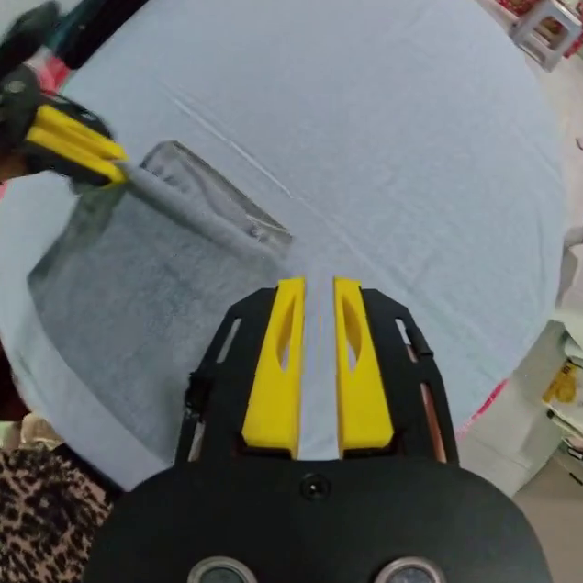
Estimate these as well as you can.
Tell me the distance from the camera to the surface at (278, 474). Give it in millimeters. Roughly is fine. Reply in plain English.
I'd estimate 48 mm.
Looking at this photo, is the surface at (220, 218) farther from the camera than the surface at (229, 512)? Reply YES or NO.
YES
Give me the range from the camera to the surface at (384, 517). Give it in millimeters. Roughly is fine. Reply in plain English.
Around 37 mm.
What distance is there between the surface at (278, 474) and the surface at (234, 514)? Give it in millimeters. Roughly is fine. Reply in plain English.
About 13 mm apart.
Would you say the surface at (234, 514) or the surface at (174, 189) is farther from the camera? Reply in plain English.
I think the surface at (174, 189).
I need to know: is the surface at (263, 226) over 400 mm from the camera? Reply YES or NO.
NO
